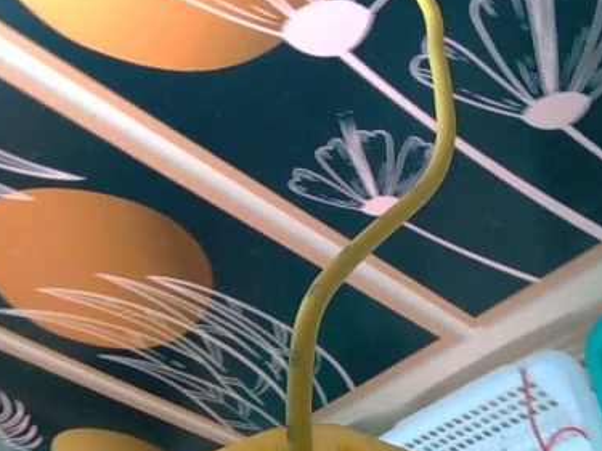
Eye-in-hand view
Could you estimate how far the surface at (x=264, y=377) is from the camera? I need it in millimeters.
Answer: It's about 703 mm away.
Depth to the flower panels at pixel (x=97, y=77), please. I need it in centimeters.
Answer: Somewhere near 45.0 cm.
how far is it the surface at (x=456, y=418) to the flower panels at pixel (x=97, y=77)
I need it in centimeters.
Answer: Somewhere around 42.8 cm.
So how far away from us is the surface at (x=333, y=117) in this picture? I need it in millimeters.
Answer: It's 461 mm away.
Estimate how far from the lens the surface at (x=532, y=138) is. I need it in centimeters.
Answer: It's about 46.2 cm away.
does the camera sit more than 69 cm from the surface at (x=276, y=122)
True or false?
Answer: False
